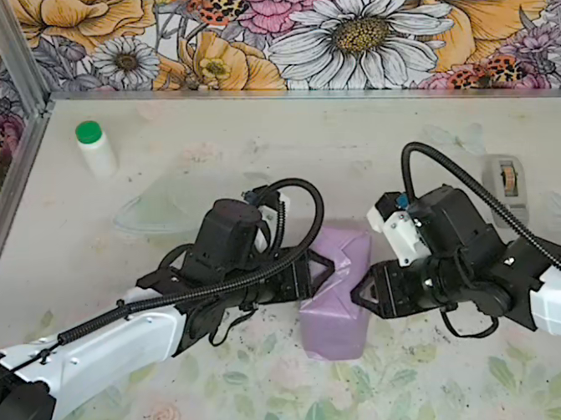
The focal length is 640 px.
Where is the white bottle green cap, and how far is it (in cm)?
(94, 144), 105.7 cm
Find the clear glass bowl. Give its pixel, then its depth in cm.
(173, 203), 108.5 cm
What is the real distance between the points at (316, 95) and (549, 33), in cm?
46.2
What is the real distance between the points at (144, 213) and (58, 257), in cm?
15.0
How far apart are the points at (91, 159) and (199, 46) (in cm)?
29.4
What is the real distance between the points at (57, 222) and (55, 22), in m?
0.369
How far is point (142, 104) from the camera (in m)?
1.222
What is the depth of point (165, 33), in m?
1.183
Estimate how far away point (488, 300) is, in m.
0.615
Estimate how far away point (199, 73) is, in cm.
125.8
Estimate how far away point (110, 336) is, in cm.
54.6
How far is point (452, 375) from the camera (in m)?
0.896
